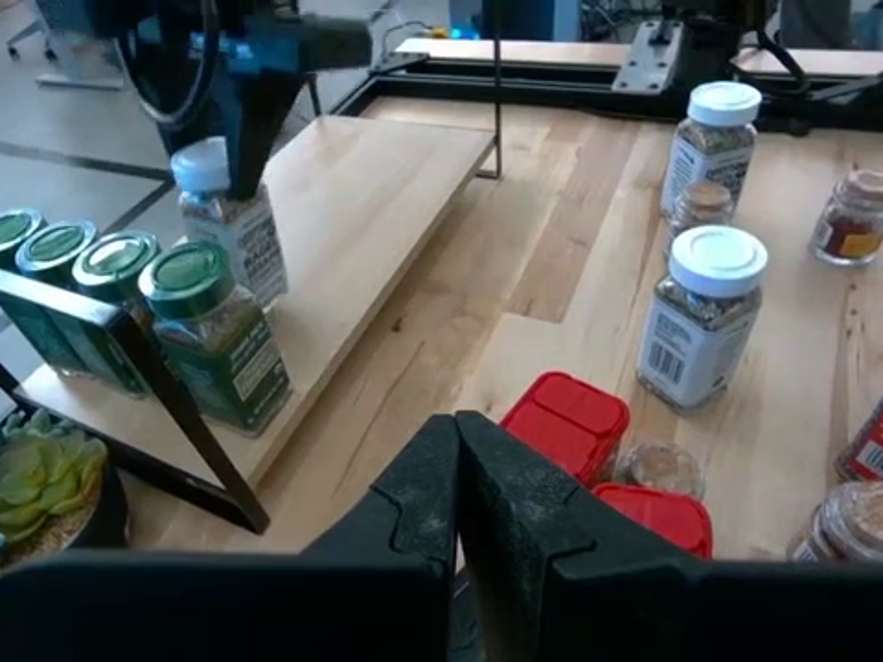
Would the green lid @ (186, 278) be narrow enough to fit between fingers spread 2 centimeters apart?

Nope.

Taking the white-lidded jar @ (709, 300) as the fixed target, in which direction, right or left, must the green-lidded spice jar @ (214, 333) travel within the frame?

right

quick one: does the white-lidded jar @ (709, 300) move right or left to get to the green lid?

left

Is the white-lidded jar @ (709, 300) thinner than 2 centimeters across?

Nope.

